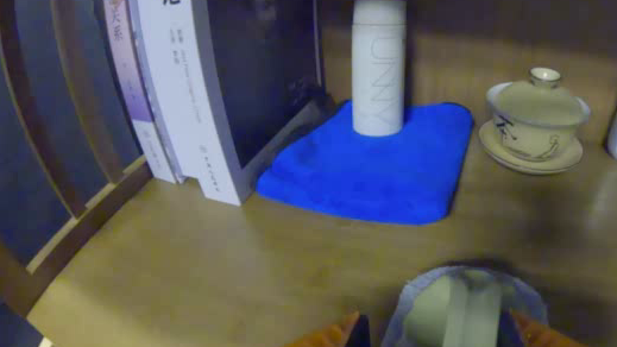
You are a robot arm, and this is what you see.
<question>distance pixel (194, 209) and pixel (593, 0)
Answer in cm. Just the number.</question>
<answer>36.5</answer>
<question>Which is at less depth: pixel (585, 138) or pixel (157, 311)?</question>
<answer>pixel (157, 311)</answer>
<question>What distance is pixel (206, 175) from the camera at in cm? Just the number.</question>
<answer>27.8</answer>
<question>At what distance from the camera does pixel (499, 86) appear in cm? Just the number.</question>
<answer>27.7</answer>
